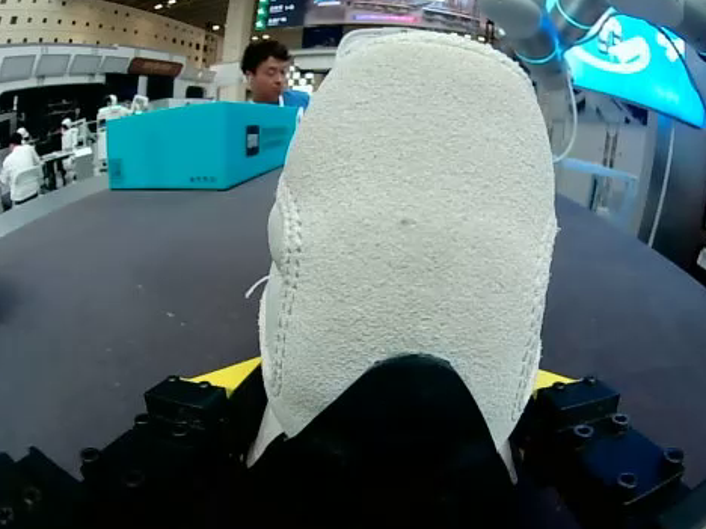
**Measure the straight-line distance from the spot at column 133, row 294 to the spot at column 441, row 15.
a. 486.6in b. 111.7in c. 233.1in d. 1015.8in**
c

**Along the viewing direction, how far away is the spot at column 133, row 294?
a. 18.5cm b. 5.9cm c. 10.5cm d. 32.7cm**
a

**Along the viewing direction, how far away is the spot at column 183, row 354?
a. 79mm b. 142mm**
b

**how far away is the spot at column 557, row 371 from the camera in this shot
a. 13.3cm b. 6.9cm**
a

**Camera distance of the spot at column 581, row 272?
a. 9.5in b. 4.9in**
a

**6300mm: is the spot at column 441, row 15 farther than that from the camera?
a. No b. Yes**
a

